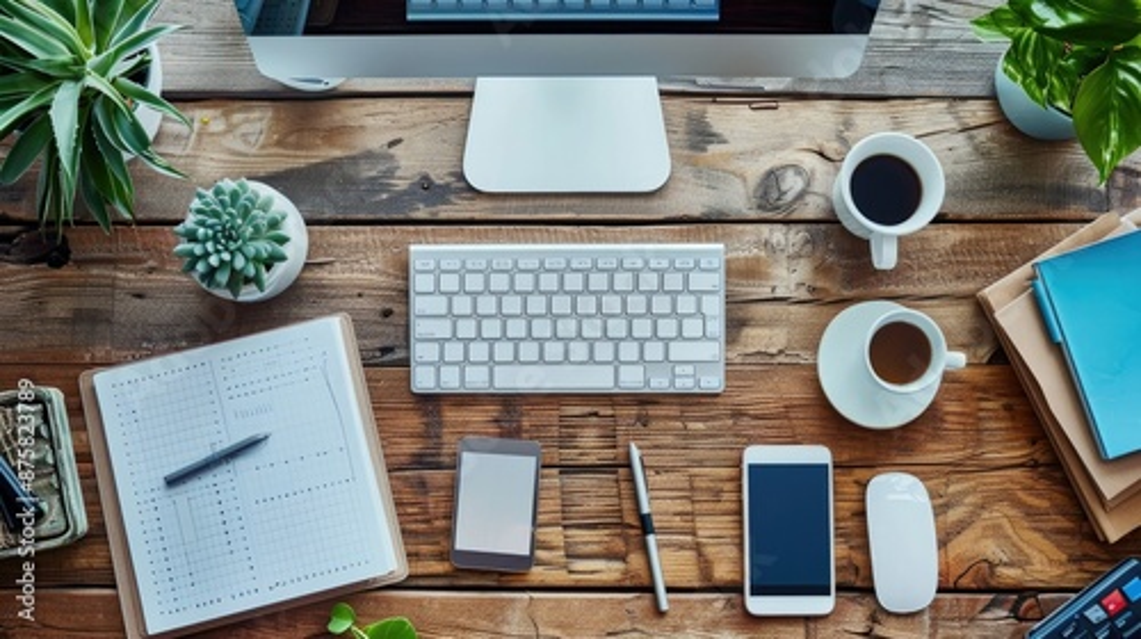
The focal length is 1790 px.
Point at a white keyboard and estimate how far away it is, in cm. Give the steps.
Position in the image: (567, 318)
Edges: (411, 318), (724, 318)
Apparent span = 724 - 411 = 313 px
Actual span ≈ 27.2 cm
Depth = focal length × actual span / apparent span = 1790 × 27.2 / 313 = 155.6 cm
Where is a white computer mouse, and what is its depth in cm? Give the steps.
Position in the image: (902, 542)
Edges: (895, 473), (909, 610)
Apparent span = √((909 - 895)² + (610 - 473)²) = 138 px
Actual span ≈ 11.9 cm
Depth = focal length × actual span / apparent span = 1790 × 11.9 / 138 = 154.4 cm
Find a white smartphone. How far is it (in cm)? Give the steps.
Position in the image: (788, 530)
Edges: (786, 446), (790, 615)
Apparent span = √((790 - 786)² + (615 - 446)²) = 169 px
Actual span ≈ 14.6 cm
Depth = focal length × actual span / apparent span = 1790 × 14.6 / 169 = 154.6 cm
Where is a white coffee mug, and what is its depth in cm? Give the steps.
Position in the image: (888, 192)
Edges: (872, 263), (902, 133)
Apparent span = √((902 - 872)² + (263 - 133)²) = 133 px
Actual span ≈ 11.5 cm
Depth = focal length × actual span / apparent span = 1790 × 11.5 / 133 = 154.8 cm
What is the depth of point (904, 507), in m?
1.54
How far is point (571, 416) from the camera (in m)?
1.57
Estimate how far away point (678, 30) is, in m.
1.38
